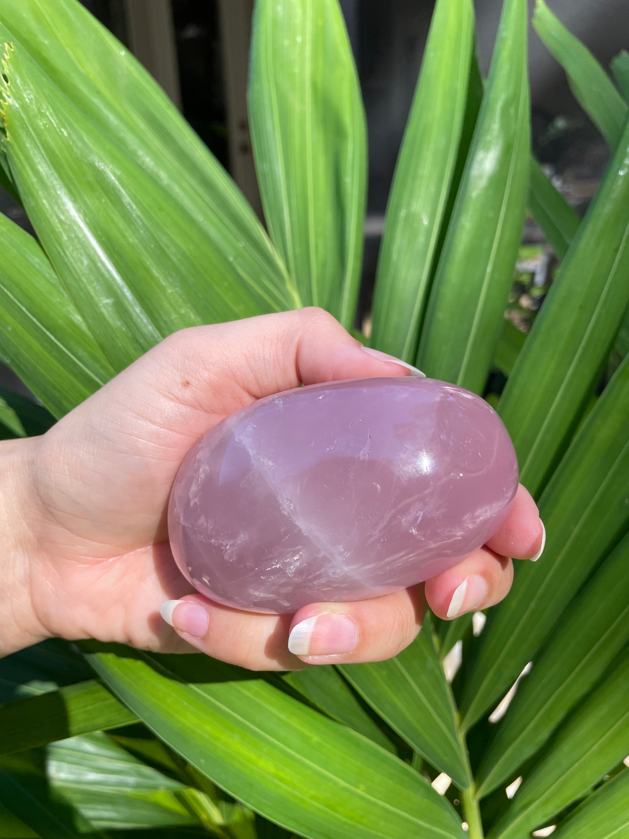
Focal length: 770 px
Q: Please report the distance between the lens and the polished crystal near x=339, y=493.
Options: 278mm | 176mm
A: 176mm
Q: Where along the depth axis is pixel x=599, y=521, counting from the camera?
Options: 210mm | 99mm
A: 210mm
Q: What's the length of the vector from pixel x=599, y=521 to the polished crystal near x=339, y=493?
Options: 146mm | 81mm
A: 81mm
Q: the camera and pixel x=238, y=557 less than 400mm apart?
Options: No | Yes
A: Yes
Q: Tell me how far into the scene pixel x=133, y=263 sits, measured from the camera.
Options: 222mm | 121mm
A: 222mm
